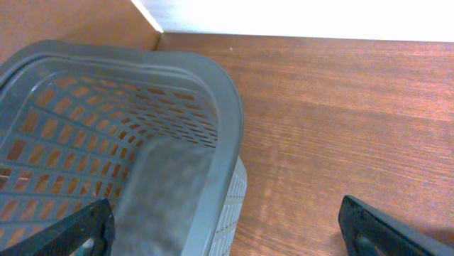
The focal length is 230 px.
For the fingers to line up with the basket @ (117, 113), the hand should shift 18.1 cm left.
Along where the gripper points, the separation between its tips and the basket is 27.5 cm.
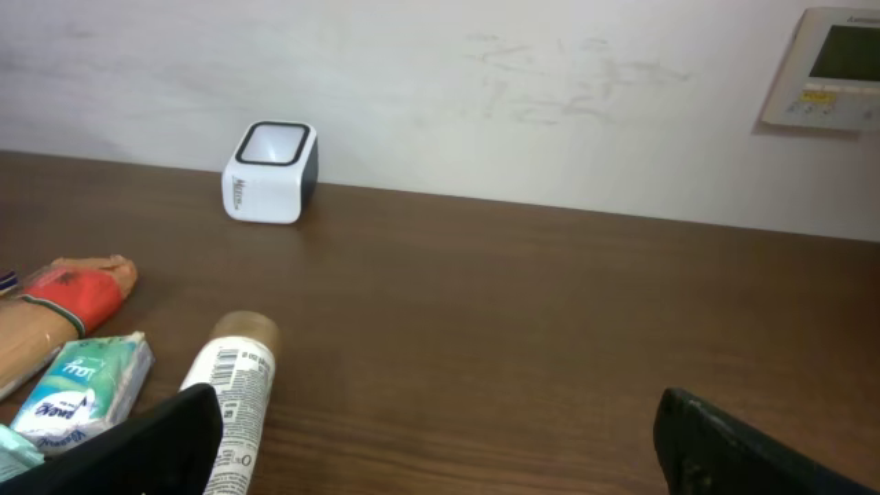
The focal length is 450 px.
For the fingers to line up with the pale green packet @ (77, 404), the hand should shift 20.8 cm left.
Along where the gripper points, the separation between its tips and the pale green packet @ (77, 404) is 12.1 cm.
